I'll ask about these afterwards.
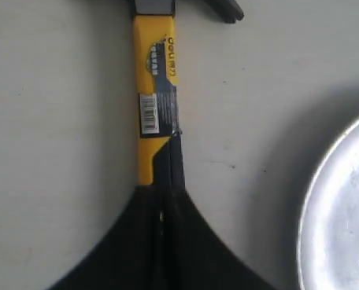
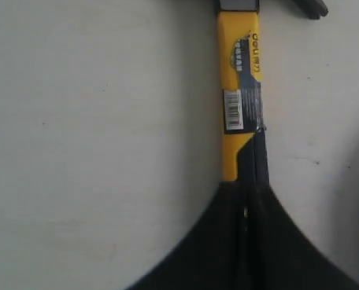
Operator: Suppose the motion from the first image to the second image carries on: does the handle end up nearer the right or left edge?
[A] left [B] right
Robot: [B]
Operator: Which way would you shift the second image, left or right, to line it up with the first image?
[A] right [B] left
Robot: [B]
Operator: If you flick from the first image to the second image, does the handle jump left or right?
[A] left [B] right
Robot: [B]
